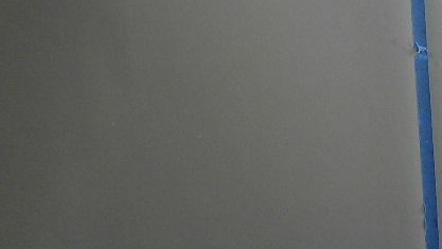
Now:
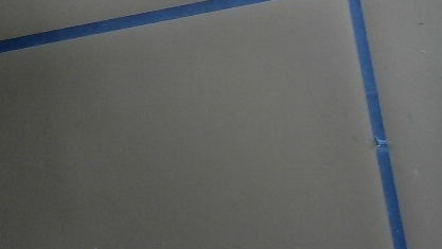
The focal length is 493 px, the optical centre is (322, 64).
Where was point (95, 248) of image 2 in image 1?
[111, 125]
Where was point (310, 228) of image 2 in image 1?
[335, 129]
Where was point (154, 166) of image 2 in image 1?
[178, 48]
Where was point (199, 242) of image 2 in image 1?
[219, 130]
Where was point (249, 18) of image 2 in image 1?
out of view
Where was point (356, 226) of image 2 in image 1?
[384, 132]
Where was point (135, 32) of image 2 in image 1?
out of view
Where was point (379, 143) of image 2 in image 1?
[419, 50]
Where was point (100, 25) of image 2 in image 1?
out of view
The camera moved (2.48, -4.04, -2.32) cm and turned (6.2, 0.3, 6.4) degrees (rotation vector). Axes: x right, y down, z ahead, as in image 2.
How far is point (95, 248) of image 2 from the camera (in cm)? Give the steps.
Match in image 1: (111, 125)
Lens distortion: small
Without the rotation = (111, 125) rotated by (-6.2, -0.3, -6.4) degrees = (115, 204)
Parallax in y = 204 - 248 = -44 px
Pixels from centre = 204 - 64 = 140 px
Depth = (focal length · move down - pixels from centre · move ahead) / parallax = (493 · (-4.04) - 140 · (-2.32)) / (-44) = (-1991.72 - (-324.8)) / (-44) = -1666.92 / (-44) = 37.9 cm
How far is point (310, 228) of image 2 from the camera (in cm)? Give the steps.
Match in image 1: (335, 129)
Lens distortion: small
Without the rotation = (335, 129) rotated by (-6.2, -0.3, -6.4) degrees = (343, 182)
Parallax in y = 182 - 228 = -46 px
Pixels from centre = 182 - 64 = 118 px
Depth = (focal length · move down - pixels from centre · move ahead) / parallax = (493 · (-4.04) - 118 · (-2.32)) / (-46) = (-1991.72 - (-273.76)) / (-46) = -1717.96 / (-46) = 37.3 cm
